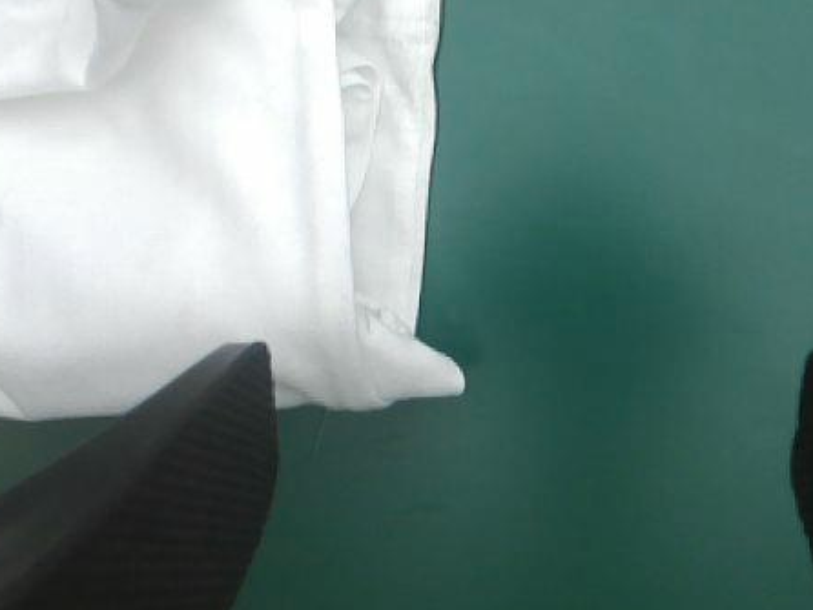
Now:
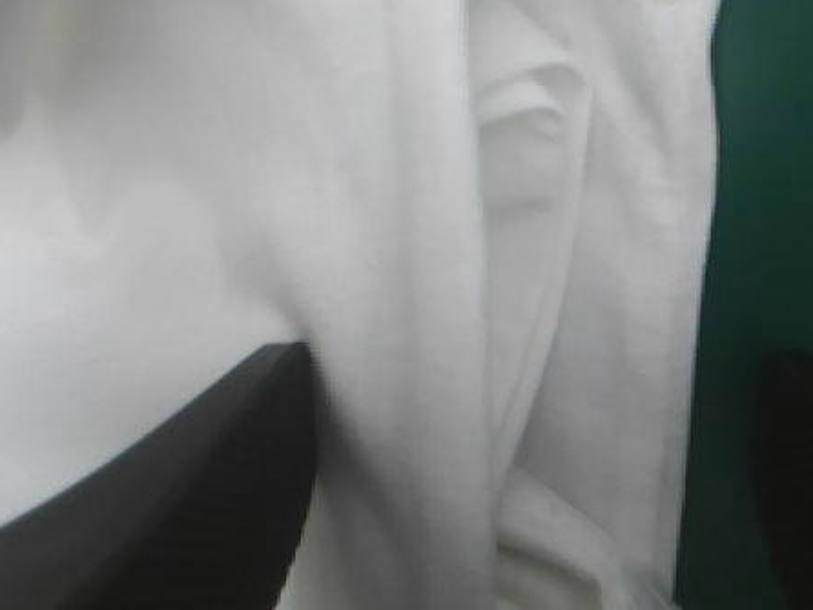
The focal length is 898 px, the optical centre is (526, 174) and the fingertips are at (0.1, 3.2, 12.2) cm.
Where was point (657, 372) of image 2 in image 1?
[408, 219]
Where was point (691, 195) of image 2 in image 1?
[424, 131]
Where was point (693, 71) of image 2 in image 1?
[425, 74]
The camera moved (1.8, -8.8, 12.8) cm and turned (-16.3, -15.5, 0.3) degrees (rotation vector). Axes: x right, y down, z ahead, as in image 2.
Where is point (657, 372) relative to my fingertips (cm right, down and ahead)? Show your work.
Match in image 1: (408, 219)
Lens distortion: small
Without the rotation = (408, 219) rotated by (16.3, 15.5, -0.3) degrees = (654, -42)
Parallax in y = -42 - 372 = -414 px
Pixels from centre = -42 - 174 = -216 px
Depth = (focal length · move down - pixels from centre · move ahead) / parallax = (898 · (-8.8) - (-216) · 12.8) / (-414) = (-7902.4 - (-2764.8)) / (-414) = -5137.6 / (-414) = 12.4 cm
Right of the camera = (x - centre x) · depth / focal length = (657 - 526) · 12.4 / 898 = 1.8 cm
Down from the camera = (y - centre y) · depth / focal length = (372 - 174) · 12.4 / 898 = 2.7 cm
From the fingertips = (right, down, depth) - fingertips = (1.8, 2.7, 12.4) - (0.1, 3.2, 12.2) = (1.7, -0.5, 0.2) cm
Would closing now pinch that exact spot? yes
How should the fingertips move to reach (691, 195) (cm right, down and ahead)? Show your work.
Match in image 1: (424, 131)
Lens distortion: small
Without the rotation = (424, 131) rotated by (16.3, 15.5, -0.3) degrees = (670, -139)
Parallax in y = -139 - 195 = -334 px
Pixels from centre = -139 - 174 = -313 px
Depth = (focal length · move down - pixels from centre · move ahead) / parallax = (898 · (-8.8) - (-313) · 12.8) / (-334) = (-7902.4 - (-4006.4)) / (-334) = -3896 / (-334) = 11.7 cm
Right of the camera = (x - centre x) · depth / focal length = (691 - 526) · 11.7 / 898 = 2.1 cm
Down from the camera = (y - centre y) · depth / focal length = (195 - 174) · 11.7 / 898 = 0.3 cm
From the fingertips = (right, down, depth) - fingertips = (2.1, 0.3, 11.7) - (0.1, 3.2, 12.2) = (2.0, -2.9, -0.5) cm
Would closing now pinch that exact spot? no
